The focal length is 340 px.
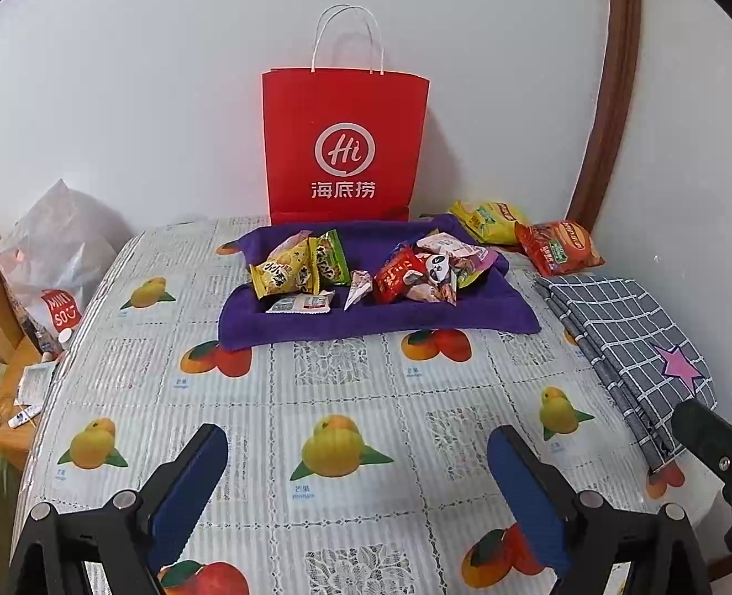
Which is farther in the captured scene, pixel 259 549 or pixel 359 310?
pixel 359 310

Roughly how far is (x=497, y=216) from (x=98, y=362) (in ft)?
2.208

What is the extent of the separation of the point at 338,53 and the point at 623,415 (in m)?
0.672

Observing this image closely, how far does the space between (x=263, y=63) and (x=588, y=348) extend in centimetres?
65.5

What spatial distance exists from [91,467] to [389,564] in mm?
284

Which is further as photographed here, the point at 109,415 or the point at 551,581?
the point at 109,415

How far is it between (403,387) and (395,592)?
20.0 centimetres

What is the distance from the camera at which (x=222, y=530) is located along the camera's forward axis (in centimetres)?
20.1

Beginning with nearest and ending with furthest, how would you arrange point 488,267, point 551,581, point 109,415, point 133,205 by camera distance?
1. point 551,581
2. point 109,415
3. point 488,267
4. point 133,205

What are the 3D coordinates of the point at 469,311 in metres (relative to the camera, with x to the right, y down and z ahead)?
(0.125, 0.016, 0.395)

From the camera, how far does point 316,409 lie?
305 millimetres

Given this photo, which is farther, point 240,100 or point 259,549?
point 240,100

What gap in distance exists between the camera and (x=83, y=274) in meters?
0.450

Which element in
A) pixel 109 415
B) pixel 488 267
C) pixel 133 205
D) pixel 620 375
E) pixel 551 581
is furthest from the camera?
pixel 133 205

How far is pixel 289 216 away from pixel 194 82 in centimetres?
30.6

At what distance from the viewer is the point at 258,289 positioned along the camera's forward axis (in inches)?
14.70

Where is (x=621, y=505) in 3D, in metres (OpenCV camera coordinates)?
(0.268, 0.202, 0.223)

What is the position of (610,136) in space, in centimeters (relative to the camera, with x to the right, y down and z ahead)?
(55.8, -39.0, 56.4)

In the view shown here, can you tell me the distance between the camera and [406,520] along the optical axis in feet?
0.738

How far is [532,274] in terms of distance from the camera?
52.9 cm

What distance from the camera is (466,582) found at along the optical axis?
0.182 meters

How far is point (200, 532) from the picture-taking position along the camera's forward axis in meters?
0.195

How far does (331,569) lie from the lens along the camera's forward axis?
189 mm
